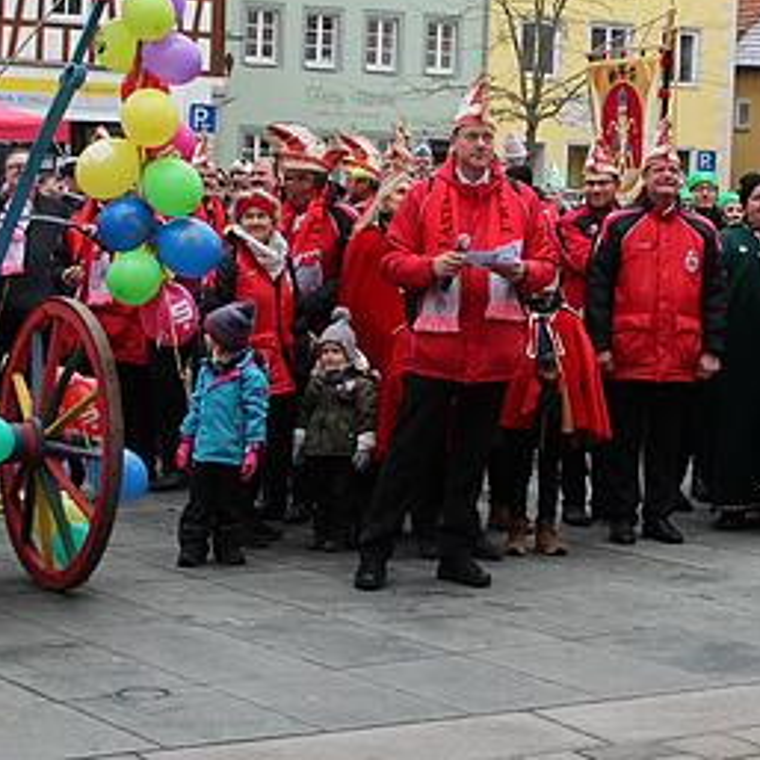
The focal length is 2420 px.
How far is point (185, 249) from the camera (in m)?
9.469
